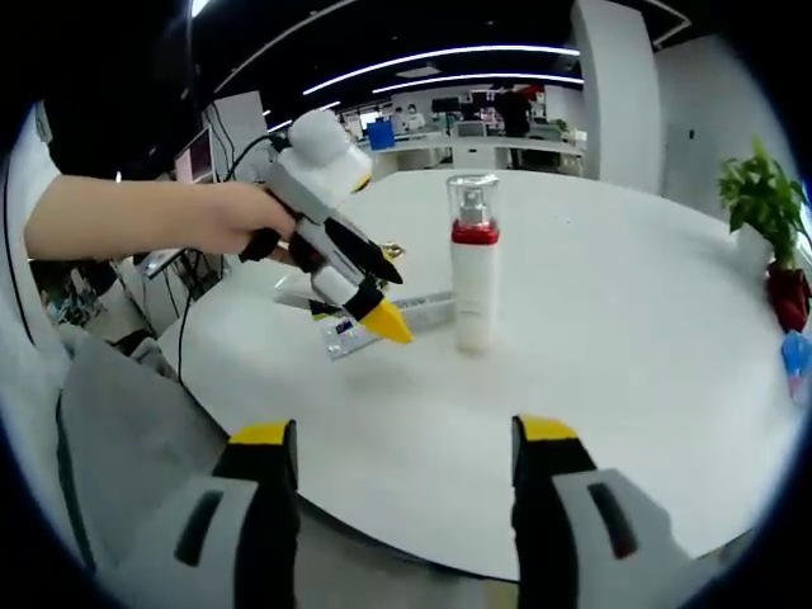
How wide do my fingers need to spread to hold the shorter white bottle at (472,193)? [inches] approx. 1.5 in
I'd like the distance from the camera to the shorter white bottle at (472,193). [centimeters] approx. 17.9 cm
